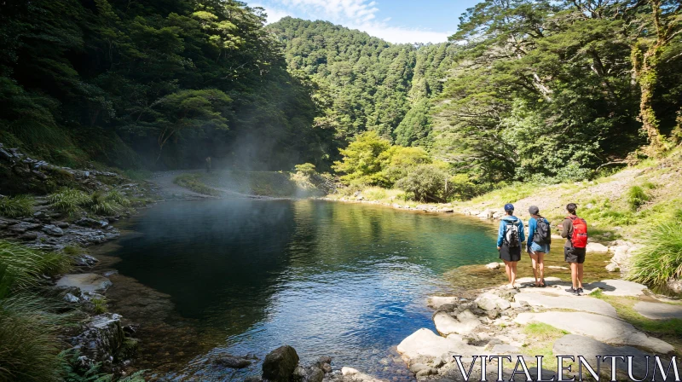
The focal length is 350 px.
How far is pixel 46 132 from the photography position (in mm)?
20391

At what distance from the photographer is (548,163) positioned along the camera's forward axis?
2180cm

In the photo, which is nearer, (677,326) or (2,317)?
(2,317)

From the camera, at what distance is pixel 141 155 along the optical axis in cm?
3294

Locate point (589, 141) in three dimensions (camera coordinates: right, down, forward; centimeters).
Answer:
(1459, -288, 2064)

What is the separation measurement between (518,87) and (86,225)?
90.4 ft

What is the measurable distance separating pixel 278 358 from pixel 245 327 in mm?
1879

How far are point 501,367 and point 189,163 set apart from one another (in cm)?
4020

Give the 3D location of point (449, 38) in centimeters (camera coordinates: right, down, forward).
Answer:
(857, -1200, 2773)

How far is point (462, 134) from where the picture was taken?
27.7 metres

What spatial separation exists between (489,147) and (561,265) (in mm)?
17854

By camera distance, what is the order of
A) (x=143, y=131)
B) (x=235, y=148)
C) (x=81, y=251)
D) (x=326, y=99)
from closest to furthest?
(x=81, y=251), (x=143, y=131), (x=235, y=148), (x=326, y=99)

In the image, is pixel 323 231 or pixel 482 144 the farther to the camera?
pixel 482 144

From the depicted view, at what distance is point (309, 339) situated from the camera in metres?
5.54

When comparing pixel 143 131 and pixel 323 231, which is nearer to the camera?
pixel 323 231

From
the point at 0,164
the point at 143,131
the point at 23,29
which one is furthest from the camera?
the point at 143,131

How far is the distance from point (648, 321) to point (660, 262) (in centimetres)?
282

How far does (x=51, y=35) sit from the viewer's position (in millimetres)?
22906

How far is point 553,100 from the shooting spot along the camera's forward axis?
21484 millimetres

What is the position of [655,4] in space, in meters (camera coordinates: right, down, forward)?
(14.67, -8.68, 16.38)

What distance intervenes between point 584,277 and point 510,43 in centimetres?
2217

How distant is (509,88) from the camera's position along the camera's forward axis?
26.0 meters

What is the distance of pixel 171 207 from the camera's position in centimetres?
2255
